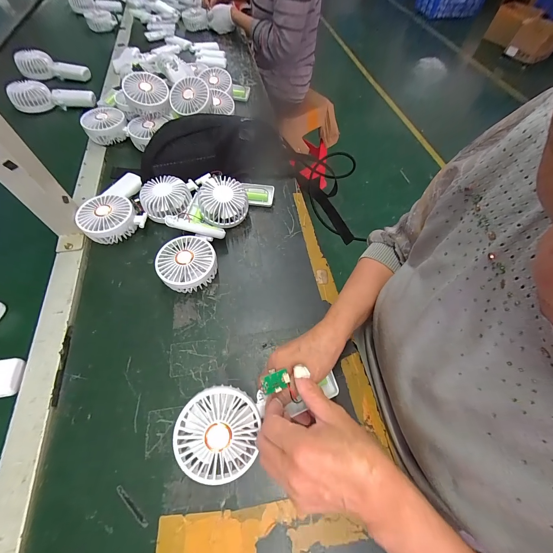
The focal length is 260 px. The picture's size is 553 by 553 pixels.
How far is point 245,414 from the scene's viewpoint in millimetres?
269

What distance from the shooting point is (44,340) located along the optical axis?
1.158ft

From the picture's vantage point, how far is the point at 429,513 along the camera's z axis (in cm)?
19.4

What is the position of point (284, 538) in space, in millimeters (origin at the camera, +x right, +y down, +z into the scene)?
(8, 271, 265)

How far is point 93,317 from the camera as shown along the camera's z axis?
383mm

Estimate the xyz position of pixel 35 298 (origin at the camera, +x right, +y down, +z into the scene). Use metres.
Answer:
(-0.375, 0.034, 0.399)

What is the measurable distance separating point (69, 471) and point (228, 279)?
0.959 ft

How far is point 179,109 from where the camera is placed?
21.23 inches

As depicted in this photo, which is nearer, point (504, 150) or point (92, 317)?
point (504, 150)

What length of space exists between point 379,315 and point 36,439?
0.430m

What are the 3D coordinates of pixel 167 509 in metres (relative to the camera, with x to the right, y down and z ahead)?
(-0.117, 0.250, 0.275)

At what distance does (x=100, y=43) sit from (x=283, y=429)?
1.299 metres

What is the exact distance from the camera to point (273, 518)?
27.3 centimetres

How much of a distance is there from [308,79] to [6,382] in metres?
1.252

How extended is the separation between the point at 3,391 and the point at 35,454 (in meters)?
0.091

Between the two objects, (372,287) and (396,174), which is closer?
(372,287)

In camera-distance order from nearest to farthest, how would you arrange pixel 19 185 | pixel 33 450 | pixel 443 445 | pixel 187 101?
pixel 443 445 < pixel 33 450 < pixel 19 185 < pixel 187 101

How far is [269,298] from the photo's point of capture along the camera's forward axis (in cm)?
40.4

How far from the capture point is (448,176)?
0.243 m

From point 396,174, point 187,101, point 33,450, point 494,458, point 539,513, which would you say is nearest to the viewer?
point 539,513

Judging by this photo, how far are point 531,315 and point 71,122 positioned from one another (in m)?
0.988

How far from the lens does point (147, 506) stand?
0.905 ft

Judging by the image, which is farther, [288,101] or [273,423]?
[288,101]
